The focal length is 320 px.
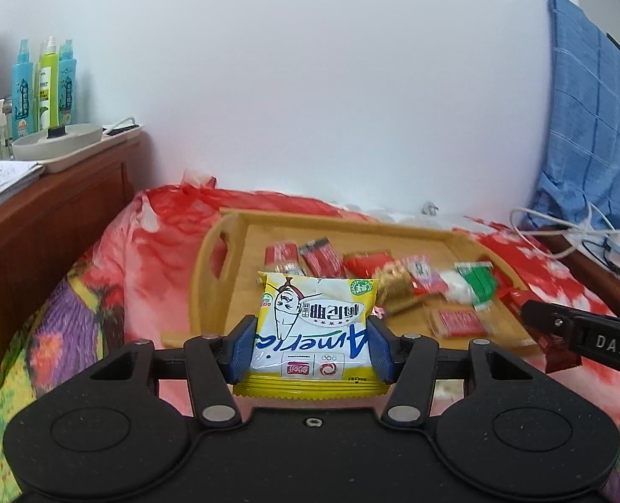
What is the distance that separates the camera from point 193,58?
19.89 inches

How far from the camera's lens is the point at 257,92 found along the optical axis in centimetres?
55.4

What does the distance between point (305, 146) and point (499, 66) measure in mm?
495

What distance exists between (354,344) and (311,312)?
0.026 m

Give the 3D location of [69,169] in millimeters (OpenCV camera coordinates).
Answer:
(-322, -108, 322)

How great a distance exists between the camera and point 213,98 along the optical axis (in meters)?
0.550

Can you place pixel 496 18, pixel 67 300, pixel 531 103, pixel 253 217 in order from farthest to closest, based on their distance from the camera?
pixel 531 103
pixel 496 18
pixel 253 217
pixel 67 300

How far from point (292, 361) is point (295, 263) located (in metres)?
0.189

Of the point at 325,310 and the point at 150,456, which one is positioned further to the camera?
the point at 325,310

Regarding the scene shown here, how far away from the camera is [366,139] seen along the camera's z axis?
2.017ft

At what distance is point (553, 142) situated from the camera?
562 mm

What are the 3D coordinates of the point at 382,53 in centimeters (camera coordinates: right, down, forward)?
(14.3, -39.3, 52.8)

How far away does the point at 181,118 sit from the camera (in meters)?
0.562

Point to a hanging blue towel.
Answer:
(591, 119)

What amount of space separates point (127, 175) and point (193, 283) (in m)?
0.374

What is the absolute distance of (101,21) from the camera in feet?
1.389

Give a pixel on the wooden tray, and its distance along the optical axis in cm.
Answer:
[208, 267], 27.8 cm

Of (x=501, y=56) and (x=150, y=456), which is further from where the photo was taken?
(x=501, y=56)

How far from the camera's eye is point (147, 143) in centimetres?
57.6
